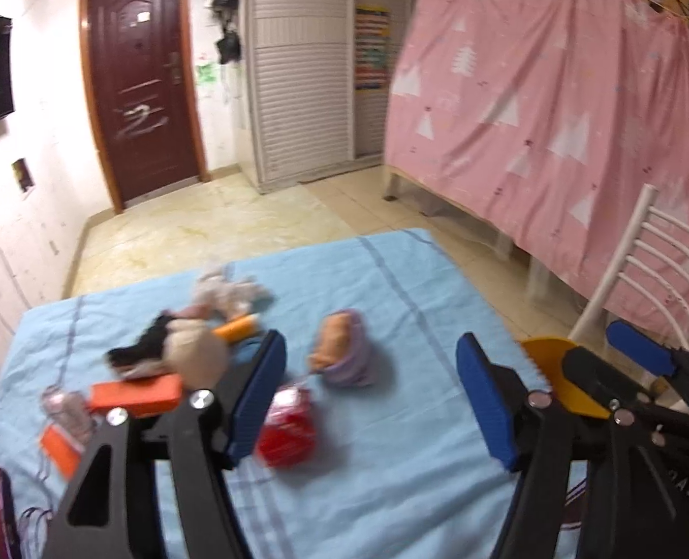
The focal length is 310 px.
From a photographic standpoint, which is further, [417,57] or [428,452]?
[417,57]

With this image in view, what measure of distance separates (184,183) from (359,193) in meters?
1.505

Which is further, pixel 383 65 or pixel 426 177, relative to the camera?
pixel 383 65

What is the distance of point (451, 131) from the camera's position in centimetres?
135.7

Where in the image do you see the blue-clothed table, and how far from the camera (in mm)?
(417, 308), 279 mm

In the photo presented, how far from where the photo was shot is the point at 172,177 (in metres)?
2.235

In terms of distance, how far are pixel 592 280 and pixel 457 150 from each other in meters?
0.886

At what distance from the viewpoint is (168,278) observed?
315mm

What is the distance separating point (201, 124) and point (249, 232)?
1.161 meters

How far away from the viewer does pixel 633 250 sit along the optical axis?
38.4 cm

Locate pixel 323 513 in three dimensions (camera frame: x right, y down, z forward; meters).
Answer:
(-0.016, 0.141, 0.150)

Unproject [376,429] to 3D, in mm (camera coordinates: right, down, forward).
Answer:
(20, 103, 196)

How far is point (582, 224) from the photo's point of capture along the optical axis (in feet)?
3.089

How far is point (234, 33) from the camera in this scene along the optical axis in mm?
1376

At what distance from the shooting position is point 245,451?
72 mm

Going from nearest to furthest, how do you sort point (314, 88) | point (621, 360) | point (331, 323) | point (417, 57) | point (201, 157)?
point (331, 323) < point (621, 360) < point (417, 57) < point (314, 88) < point (201, 157)

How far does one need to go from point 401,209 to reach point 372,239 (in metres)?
1.624

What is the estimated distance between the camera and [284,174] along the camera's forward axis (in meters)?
2.131

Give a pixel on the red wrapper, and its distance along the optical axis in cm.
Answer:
(287, 425), 17.0 cm
